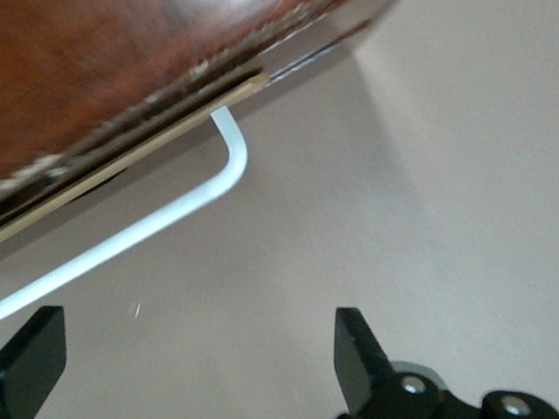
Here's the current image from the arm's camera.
does the tool need to go right to center on the white U-shaped handle @ (100, 255)
(A) Yes
(B) No
B

how should the end effector move to reach the drawer @ (82, 179), relative to itself
(A) 2 inches right, then 2 inches down, then 1 inch forward
(B) 2 inches left, then 2 inches down, then 1 inch forward
(C) 2 inches right, then 2 inches up, then 1 inch forward
(D) 2 inches left, then 2 inches up, then 1 inch forward
D

Would a 3 inches advance of the TCP along its approach vector fall short of the white U-shaped handle @ (100, 255)?
(A) No
(B) Yes
A

